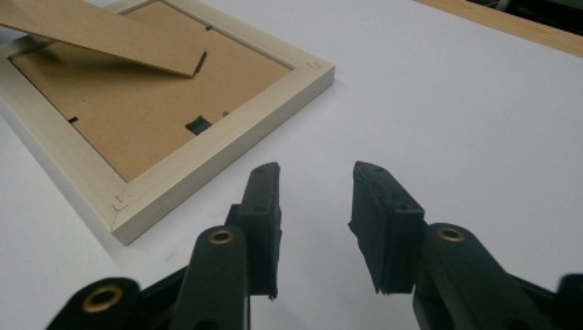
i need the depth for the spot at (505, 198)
Maybe 19.0 cm.
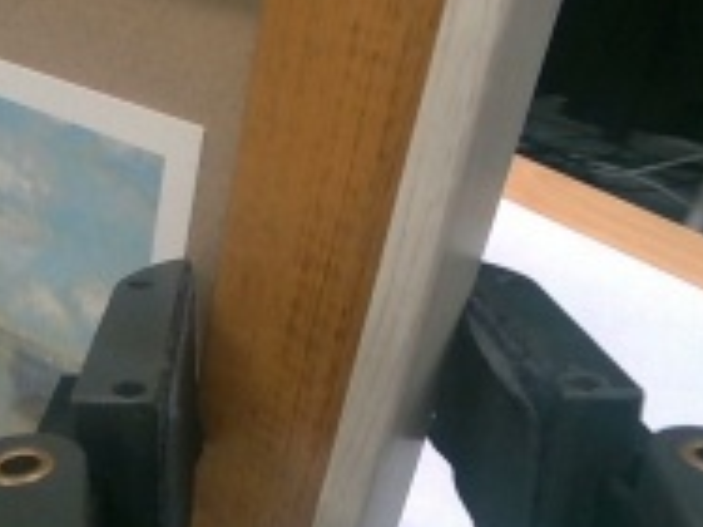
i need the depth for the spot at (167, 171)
Maybe 10.0 cm.
